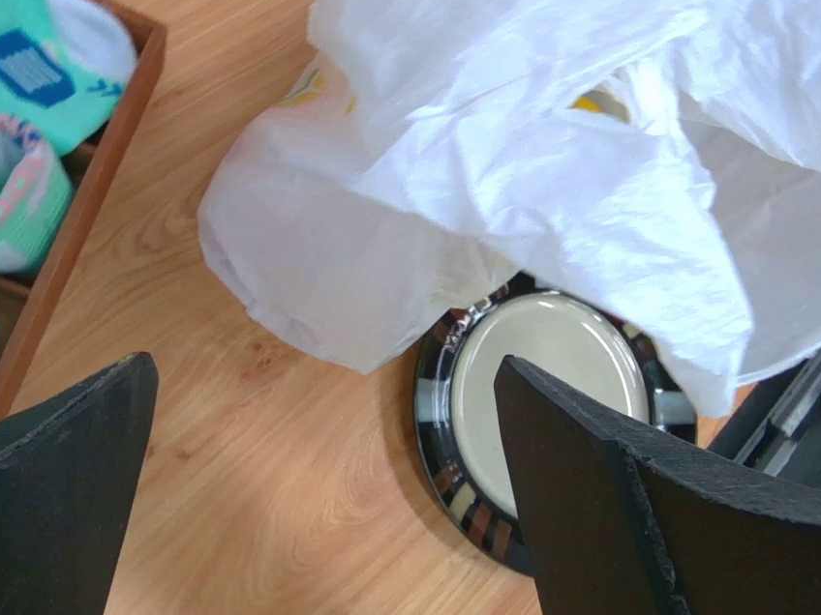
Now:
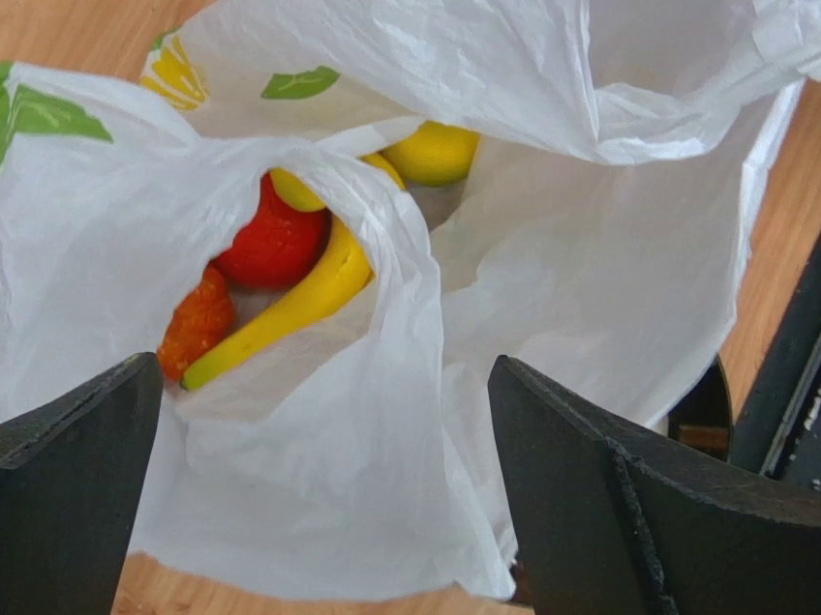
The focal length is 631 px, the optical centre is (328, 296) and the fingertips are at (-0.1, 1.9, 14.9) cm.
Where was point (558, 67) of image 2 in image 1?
out of view
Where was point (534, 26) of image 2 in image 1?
[815, 50]
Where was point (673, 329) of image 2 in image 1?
[812, 306]
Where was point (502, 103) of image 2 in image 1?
[749, 101]
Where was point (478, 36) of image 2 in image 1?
[759, 44]
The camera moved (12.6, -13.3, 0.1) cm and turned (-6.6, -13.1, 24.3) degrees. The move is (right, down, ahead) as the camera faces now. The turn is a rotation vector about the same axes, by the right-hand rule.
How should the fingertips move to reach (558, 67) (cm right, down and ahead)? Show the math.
Match in image 1: out of view, so can't triangulate
Estimated depth: about 19.7 cm
Right of the camera = (x - centre x) * depth / focal length = (558 - 328) * 19.7 / 631 = 7.2 cm
Down from the camera = (y - centre y) * depth / focal length = (67 - 296) * 19.7 / 631 = -7.1 cm
Offset = (right, down, depth) - fingertips = (7.2, -7.1, 19.7) - (-0.1, 1.9, 14.9) = (7.3, -9.0, 4.8) cm
Would the fingertips close on that exact spot? no
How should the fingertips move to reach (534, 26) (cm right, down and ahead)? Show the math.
Match in image 1: (815, 50)
Lens distortion: small
Corrected for the turn = (815, 50) rotated by (6.6, 13.1, -24.3) degrees = (926, -385)
Shift in y = -385 - 26 = -411 px
Pixels from centre = -385 - 296 = -681 px
Depth = (focal length * move down - pixels from centre * move ahead) / shift = (631 * (-13.3) - (-681) * 0.1) / (-411) = (-8392.3 - (-68.1)) / (-411) = -8324.2 / (-411) = 20.3 cm
Right of the camera = (x - centre x) * depth / focal length = (534 - 328) * 20.3 / 631 = 6.6 cm
Down from the camera = (y - centre y) * depth / focal length = (26 - 296) * 20.3 / 631 = -8.7 cm
Offset = (right, down, depth) - fingertips = (6.6, -8.7, 20.3) - (-0.1, 1.9, 14.9) = (6.7, -10.6, 5.4) cm
Would the fingertips close on that exact spot? no
